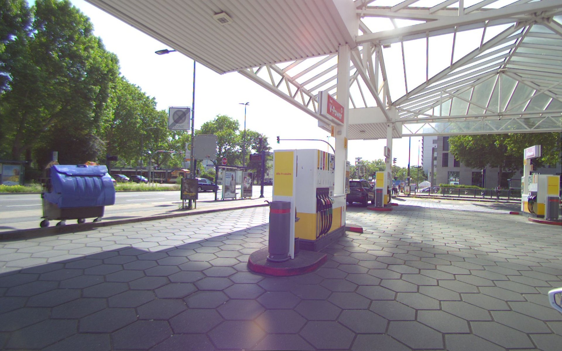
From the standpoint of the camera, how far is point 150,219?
28.9ft

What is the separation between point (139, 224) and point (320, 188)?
546 cm

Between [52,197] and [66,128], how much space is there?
1501 inches

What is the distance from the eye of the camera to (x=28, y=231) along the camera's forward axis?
7.01 m

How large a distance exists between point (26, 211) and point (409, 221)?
48.3ft

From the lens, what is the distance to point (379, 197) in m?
14.6

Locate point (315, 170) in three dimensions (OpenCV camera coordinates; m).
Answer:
(0.65, -0.14, 5.65)

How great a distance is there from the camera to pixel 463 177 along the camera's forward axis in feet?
229

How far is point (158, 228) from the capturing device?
302 inches

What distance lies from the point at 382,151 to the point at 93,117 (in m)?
35.8

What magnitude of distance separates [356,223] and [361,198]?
274 inches

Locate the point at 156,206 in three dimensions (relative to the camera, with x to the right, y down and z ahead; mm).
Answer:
(-6214, 1340, 14131)

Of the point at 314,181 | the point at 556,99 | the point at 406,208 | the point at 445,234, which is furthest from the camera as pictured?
the point at 556,99

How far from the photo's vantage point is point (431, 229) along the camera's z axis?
8773mm

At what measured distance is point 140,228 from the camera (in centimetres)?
744

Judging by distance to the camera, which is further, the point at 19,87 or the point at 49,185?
the point at 19,87

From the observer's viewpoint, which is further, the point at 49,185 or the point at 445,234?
the point at 445,234

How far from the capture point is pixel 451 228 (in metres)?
9.00

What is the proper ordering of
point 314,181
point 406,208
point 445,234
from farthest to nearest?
point 406,208 → point 445,234 → point 314,181

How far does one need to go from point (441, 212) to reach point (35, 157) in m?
48.0

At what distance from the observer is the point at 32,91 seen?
2965 cm

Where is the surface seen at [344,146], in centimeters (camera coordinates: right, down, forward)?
(170, -83, 797)

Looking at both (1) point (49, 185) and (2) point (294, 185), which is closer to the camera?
(2) point (294, 185)
